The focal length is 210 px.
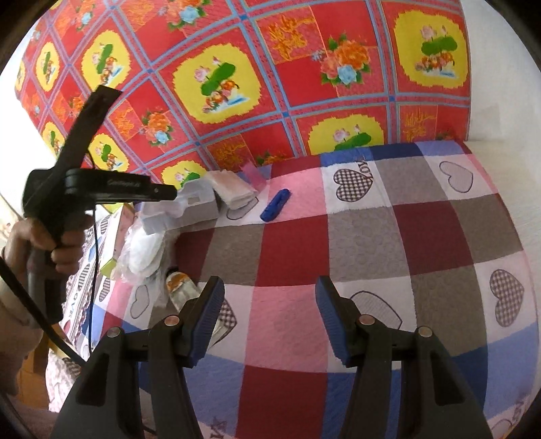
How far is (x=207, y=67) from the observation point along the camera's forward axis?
198mm

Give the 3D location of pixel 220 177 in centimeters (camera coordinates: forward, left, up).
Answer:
(28.9, 7.2, 7.2)

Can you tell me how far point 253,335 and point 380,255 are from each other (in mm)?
136

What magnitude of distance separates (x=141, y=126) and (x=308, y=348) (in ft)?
1.27

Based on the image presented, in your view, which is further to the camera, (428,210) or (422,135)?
(422,135)

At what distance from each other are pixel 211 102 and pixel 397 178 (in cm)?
26.0

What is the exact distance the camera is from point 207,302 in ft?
0.30

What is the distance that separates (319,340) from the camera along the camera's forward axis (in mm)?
147

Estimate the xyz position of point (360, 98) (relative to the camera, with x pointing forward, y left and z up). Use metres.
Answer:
(0.211, -0.114, 0.165)

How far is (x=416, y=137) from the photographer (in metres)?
0.23

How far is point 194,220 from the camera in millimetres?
272

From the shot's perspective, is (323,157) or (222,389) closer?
(222,389)

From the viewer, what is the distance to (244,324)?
0.18m

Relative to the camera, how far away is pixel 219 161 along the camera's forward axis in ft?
1.08

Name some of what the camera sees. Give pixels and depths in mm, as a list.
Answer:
- desk [423, 236]: 159 mm
- red floral sheet [237, 84]: 220 mm
- crumpled wrapper [181, 287]: 224 mm

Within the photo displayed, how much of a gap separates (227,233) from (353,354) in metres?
0.22

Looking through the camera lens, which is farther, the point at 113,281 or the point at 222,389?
the point at 113,281

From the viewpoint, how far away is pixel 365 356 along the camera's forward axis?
0.06 meters
